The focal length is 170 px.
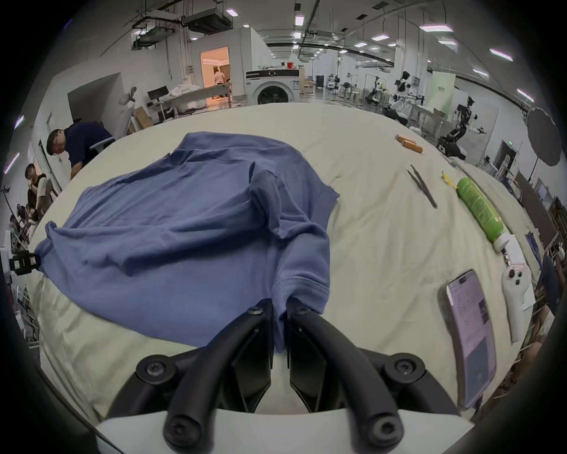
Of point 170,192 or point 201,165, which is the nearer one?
point 170,192

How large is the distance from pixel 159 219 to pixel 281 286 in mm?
194

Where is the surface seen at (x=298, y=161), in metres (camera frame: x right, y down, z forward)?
(0.022, -0.100, 0.244)

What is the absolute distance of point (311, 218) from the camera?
0.554 feet

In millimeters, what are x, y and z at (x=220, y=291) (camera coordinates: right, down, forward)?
(-47, 48, 115)

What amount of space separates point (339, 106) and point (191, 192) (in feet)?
3.08

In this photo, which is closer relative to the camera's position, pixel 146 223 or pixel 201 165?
pixel 146 223

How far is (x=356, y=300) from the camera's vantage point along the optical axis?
12.5cm

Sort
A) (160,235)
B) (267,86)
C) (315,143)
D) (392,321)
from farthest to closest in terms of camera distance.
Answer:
(267,86) → (315,143) → (160,235) → (392,321)

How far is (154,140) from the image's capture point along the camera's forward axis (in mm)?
469

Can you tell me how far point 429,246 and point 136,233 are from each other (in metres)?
0.34

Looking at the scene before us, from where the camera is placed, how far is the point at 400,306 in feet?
0.38

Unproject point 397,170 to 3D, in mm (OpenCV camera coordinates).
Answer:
(220, -111, 266)

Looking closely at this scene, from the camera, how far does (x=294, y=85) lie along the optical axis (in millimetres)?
1392

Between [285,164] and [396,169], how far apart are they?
0.22 meters

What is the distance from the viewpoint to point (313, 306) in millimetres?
100

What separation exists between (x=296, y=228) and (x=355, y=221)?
8.9 centimetres

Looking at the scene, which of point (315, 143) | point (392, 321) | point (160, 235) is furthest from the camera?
point (315, 143)

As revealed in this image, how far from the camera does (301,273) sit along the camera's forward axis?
0.10 meters

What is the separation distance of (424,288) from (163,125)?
1.20 metres

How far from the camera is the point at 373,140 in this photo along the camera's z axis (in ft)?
1.21

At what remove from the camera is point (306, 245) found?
11.8 cm

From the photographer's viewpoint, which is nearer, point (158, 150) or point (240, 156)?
point (240, 156)
